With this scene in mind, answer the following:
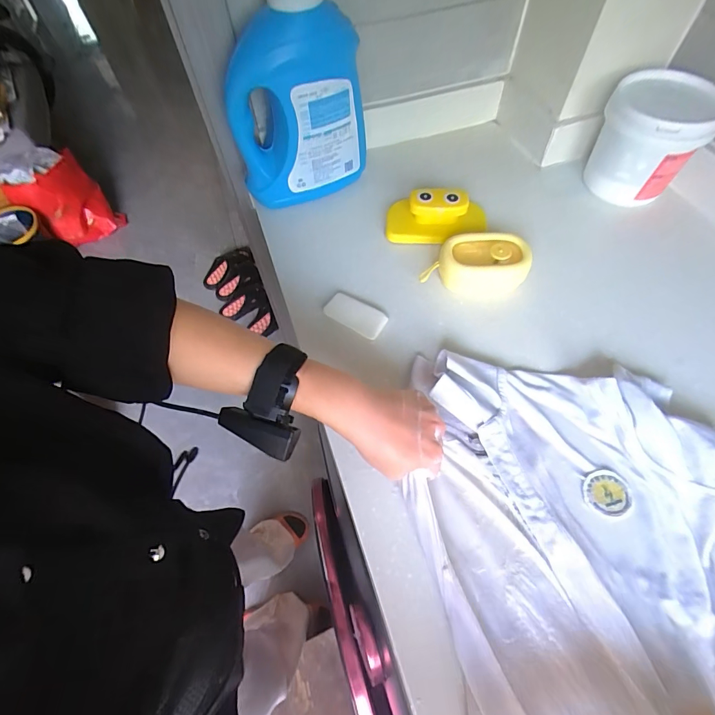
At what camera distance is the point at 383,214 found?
567 mm

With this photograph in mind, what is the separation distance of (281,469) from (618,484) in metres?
1.063

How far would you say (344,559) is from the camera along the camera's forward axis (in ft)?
1.873

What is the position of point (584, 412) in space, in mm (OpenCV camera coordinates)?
(232, 56, 407)

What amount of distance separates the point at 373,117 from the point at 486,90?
19.0cm

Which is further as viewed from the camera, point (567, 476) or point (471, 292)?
point (471, 292)

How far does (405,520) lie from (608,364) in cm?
27.5

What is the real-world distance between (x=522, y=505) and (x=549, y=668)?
117mm

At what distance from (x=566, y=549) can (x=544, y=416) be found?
0.413ft

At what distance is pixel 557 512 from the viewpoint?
1.160ft

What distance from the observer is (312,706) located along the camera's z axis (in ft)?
2.688

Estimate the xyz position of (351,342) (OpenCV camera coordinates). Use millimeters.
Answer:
(-7, -17, 477)

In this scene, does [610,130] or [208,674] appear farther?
[610,130]

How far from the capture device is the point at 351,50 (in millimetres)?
470

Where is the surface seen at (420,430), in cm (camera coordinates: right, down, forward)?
(5.5, 6.4, 34.7)

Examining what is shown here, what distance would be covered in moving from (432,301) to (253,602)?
1009 mm

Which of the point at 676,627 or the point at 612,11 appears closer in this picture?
the point at 676,627

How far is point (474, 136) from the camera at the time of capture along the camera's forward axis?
0.690m

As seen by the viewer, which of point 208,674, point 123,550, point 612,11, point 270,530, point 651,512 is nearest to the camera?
point 123,550

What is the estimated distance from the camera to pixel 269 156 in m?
0.547

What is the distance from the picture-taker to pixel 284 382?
0.324 m

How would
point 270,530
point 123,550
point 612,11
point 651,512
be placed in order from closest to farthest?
1. point 123,550
2. point 651,512
3. point 612,11
4. point 270,530

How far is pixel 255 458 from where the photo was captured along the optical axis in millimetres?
1281
